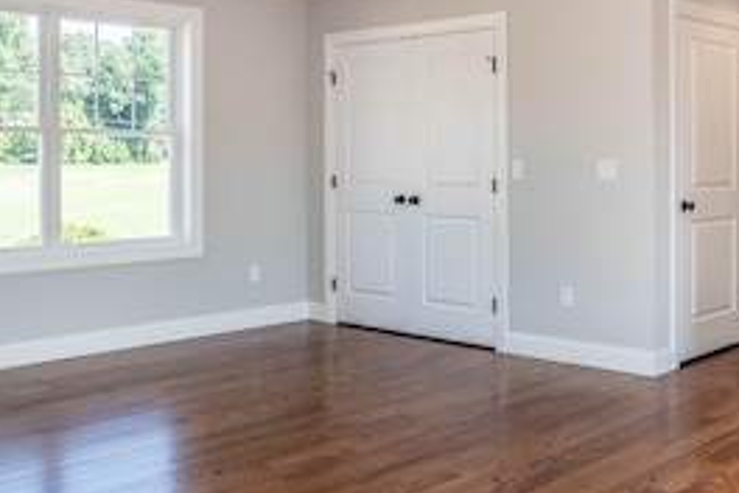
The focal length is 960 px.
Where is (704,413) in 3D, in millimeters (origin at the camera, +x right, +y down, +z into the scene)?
(1556, 766, 4426)

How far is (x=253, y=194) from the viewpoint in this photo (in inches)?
269

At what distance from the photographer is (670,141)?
521 centimetres

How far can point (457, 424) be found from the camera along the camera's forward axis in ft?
14.3

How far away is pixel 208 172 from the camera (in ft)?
21.5

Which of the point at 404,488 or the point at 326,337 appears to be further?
the point at 326,337

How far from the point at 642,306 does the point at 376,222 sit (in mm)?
2152

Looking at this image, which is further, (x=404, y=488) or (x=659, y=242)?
(x=659, y=242)

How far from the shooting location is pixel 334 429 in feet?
14.2

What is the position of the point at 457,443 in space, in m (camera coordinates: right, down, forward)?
(0.37, 0.81, 4.05)

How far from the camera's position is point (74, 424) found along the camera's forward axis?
4.50 metres

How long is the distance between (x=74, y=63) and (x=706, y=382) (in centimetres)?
411

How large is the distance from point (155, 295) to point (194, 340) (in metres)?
0.39

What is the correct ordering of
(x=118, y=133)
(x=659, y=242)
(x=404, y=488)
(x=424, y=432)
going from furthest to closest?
1. (x=118, y=133)
2. (x=659, y=242)
3. (x=424, y=432)
4. (x=404, y=488)

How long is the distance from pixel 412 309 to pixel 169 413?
2.27 m

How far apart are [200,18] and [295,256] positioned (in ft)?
6.11

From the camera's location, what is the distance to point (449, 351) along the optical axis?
6.01 m

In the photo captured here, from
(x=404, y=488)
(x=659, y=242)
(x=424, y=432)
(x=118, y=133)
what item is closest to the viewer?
(x=404, y=488)

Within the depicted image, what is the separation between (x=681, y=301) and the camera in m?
5.41

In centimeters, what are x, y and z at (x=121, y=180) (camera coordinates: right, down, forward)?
(-155, -43, 619)

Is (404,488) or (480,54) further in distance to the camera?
(480,54)

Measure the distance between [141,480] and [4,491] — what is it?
18.5 inches

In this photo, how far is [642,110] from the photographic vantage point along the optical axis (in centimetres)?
510
